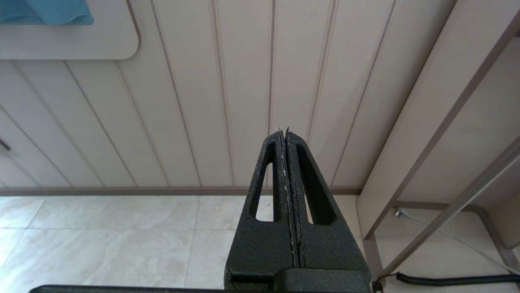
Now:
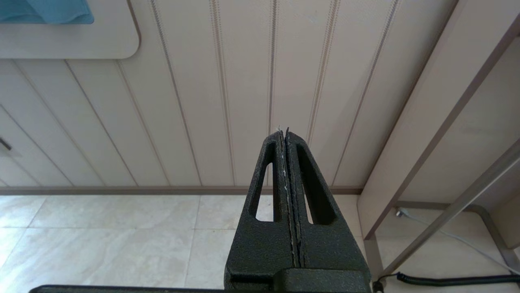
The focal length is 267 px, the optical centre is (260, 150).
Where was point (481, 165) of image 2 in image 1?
[480, 164]
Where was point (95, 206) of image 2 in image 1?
[94, 206]
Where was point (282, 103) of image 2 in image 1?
[282, 103]
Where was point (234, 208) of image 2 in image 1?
[234, 209]
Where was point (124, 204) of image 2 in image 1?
[123, 204]
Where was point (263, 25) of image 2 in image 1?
[262, 25]
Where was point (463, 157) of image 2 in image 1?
[462, 157]
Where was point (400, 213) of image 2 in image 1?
[399, 213]
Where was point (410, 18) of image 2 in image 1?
[408, 19]
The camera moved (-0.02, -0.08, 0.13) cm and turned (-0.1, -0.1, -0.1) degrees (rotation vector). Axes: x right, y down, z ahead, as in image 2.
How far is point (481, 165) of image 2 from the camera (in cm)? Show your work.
In image 1: (480, 164)
Lens distortion: small
Corrected for the turn = (480, 164) rotated by (0.1, 0.1, 0.1) degrees = (481, 164)
Parallax in y = 164 − 165 = -1 px, too small to triangulate
Estimated depth ≈ 80.8 cm
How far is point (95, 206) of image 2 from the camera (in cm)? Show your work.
In image 1: (94, 206)
Lens distortion: small
Corrected for the turn = (94, 206) rotated by (0.1, 0.1, 0.1) degrees = (95, 205)
Parallax in y = 205 − 206 = -1 px, too small to triangulate
Estimated depth ≈ 94.8 cm
